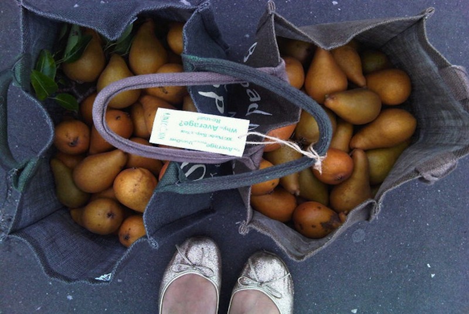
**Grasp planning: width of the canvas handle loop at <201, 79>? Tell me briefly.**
Close to 13.1 cm.

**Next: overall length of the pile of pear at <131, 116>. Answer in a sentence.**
It's 34.6 cm long.

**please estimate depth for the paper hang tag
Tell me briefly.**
Maybe 69.1 cm.

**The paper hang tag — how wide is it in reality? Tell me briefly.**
roughly 4.8 cm

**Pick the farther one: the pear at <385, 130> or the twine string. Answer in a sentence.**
The more distant is the pear.

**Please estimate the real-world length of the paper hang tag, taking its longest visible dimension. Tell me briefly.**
Probably 12.3 cm.

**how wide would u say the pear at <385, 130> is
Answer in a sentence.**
It measures about 5.5 cm.

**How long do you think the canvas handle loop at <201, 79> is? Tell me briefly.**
Roughly 27.4 cm.

